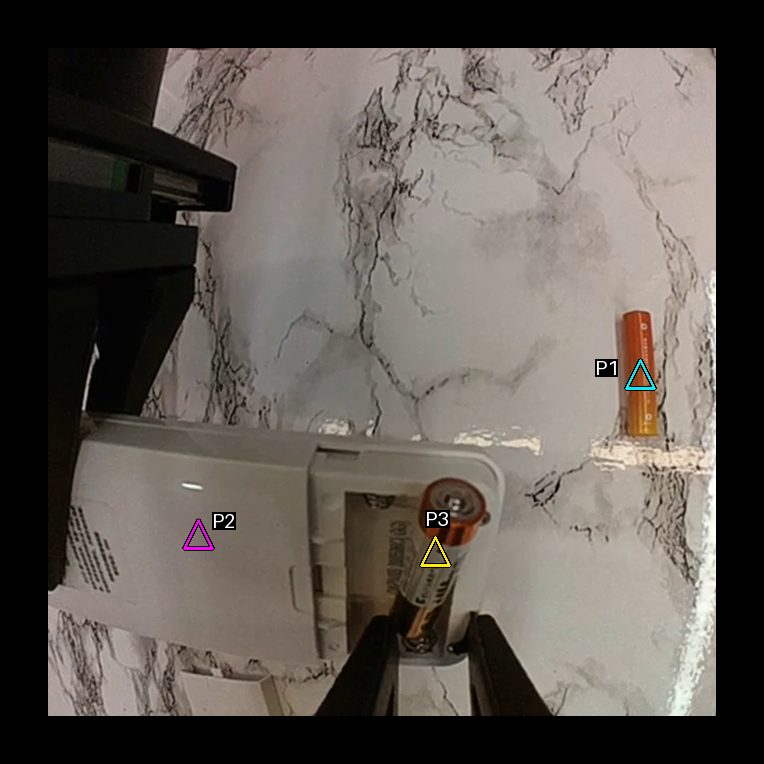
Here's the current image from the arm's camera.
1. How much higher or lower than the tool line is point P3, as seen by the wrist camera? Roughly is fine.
34 millimeters up.
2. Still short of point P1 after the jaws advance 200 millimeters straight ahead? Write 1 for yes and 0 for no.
0
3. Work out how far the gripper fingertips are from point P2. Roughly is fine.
53 millimeters.
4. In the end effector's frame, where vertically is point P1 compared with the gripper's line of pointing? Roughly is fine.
31 millimeters up.
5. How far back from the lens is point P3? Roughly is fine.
72 millimeters.
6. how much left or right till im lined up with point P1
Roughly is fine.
70 millimeters to the right.
